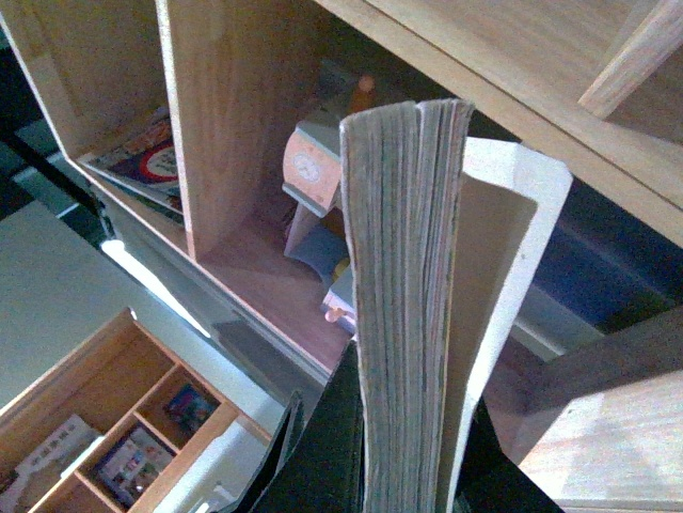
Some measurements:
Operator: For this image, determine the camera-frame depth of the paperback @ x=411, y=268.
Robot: Looks like 6.7 cm.
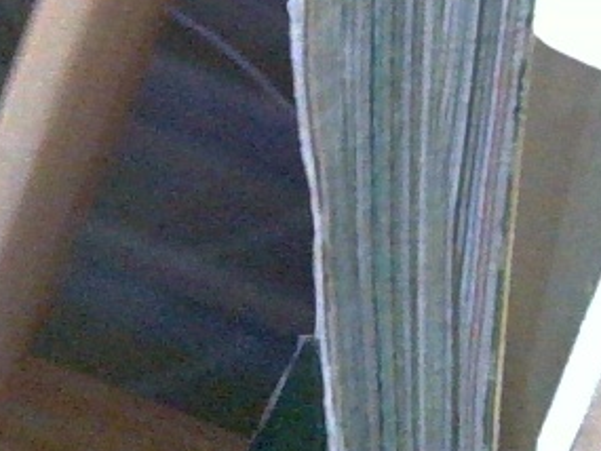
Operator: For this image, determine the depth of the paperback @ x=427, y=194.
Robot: Looks like 6.6 cm.
